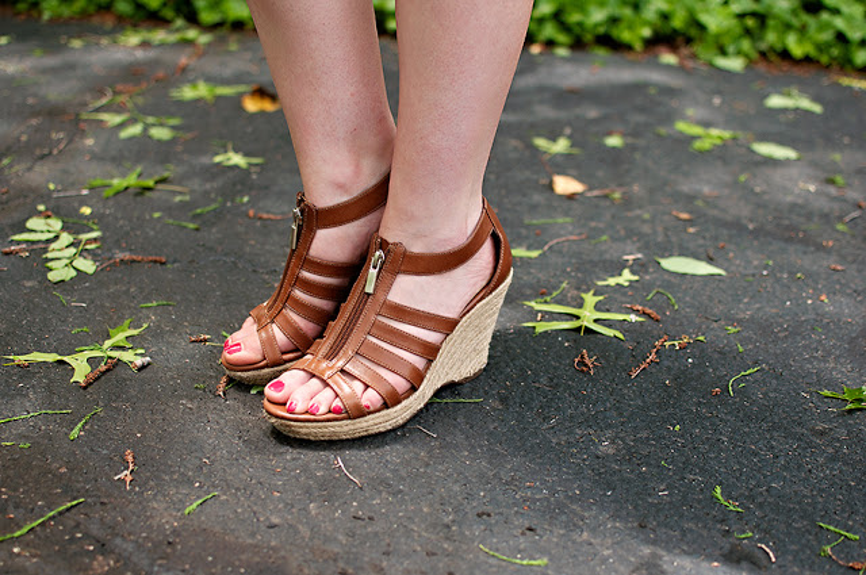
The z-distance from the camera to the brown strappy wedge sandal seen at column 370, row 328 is 77.1 centimeters.
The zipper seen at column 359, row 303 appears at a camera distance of 77.4 centimeters.
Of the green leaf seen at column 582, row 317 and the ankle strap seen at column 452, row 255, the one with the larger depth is the green leaf.
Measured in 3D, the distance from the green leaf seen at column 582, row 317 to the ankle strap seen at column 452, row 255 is 18.1 centimeters.
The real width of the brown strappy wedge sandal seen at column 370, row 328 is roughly 9.1 centimeters.
